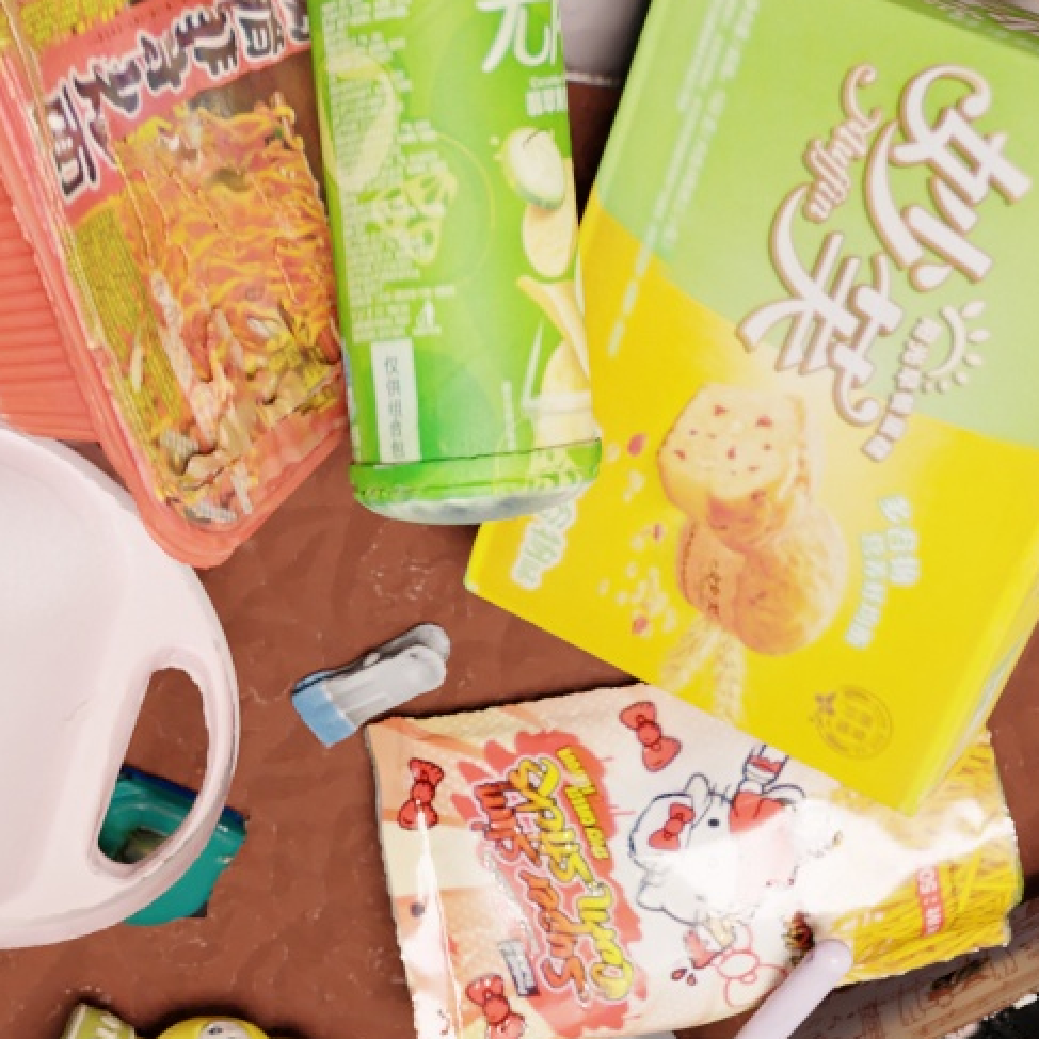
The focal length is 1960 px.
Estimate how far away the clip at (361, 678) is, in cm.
67.0
